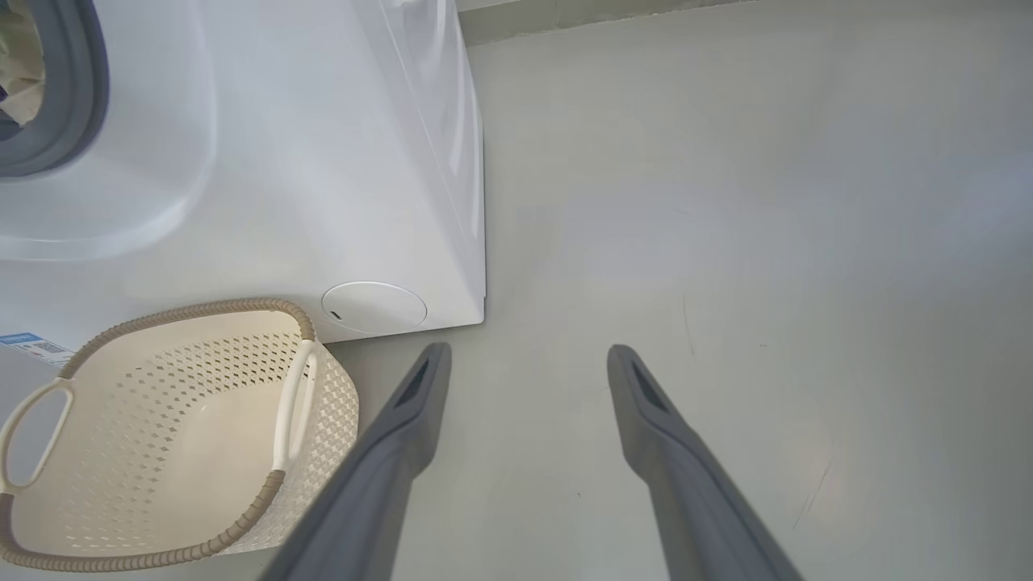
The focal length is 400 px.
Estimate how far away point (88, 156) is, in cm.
26.5
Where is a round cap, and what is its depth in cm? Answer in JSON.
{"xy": [373, 307], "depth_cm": 41.5}
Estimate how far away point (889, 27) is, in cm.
68.5
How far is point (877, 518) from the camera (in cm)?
31.2
